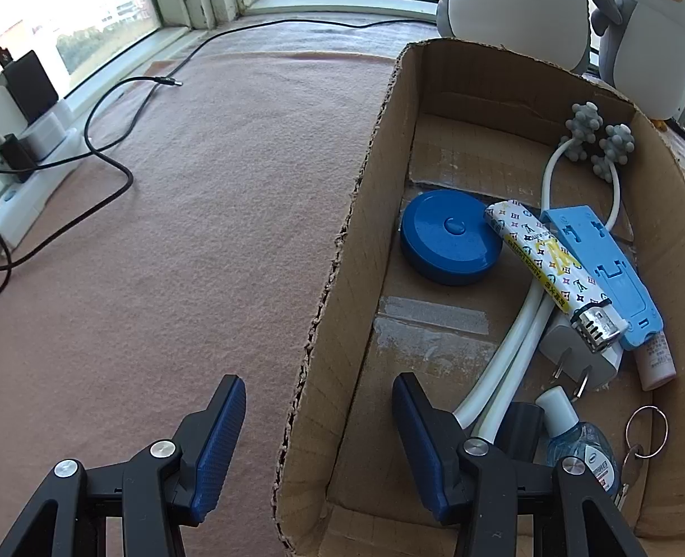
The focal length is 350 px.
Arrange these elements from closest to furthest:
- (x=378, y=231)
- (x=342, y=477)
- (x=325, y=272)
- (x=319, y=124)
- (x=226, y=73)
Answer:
(x=342, y=477) < (x=378, y=231) < (x=325, y=272) < (x=319, y=124) < (x=226, y=73)

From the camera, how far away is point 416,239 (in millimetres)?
152

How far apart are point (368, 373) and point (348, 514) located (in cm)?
5.6

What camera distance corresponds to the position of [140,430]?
0.411 feet

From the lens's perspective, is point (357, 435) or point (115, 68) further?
point (115, 68)

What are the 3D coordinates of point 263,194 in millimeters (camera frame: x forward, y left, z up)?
(192, 45, 49)

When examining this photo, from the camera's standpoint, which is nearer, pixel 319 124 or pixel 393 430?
pixel 393 430

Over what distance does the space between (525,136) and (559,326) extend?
0.530 feet

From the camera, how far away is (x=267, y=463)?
120 millimetres

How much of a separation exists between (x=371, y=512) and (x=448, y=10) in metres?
0.42

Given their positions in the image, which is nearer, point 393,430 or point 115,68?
point 393,430

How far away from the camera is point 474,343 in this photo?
0.453 ft

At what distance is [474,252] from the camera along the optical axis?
148mm

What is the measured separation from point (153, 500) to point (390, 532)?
8.2 centimetres

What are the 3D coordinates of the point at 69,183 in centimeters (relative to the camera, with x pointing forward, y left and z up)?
(22.0, 23.0, 8.6)

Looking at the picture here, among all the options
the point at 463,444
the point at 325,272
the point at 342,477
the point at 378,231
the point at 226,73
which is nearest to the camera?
the point at 463,444

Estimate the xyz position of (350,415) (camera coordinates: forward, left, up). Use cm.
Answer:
(12.4, -0.4, -5.2)

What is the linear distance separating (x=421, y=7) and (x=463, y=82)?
11.31 inches

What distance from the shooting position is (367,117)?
23.0 centimetres

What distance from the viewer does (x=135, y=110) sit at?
10.68 inches

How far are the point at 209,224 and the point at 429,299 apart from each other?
124 mm

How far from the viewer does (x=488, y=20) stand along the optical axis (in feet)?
0.83

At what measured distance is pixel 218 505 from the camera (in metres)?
0.11
